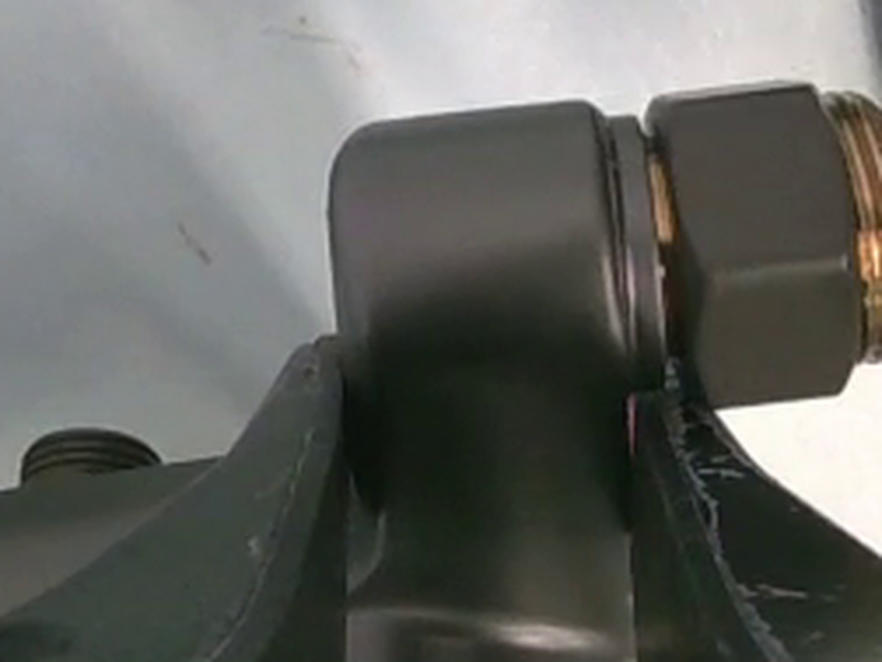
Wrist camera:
[INFO] the dark hex nut at pixel 764,278 width (real): 1.6 centimetres
[INFO] length of the dark hex nut at pixel 764,278: 2.9 centimetres
[INFO] the dark hex nut at pixel 764,278 distance from viewpoint: 11.9 centimetres
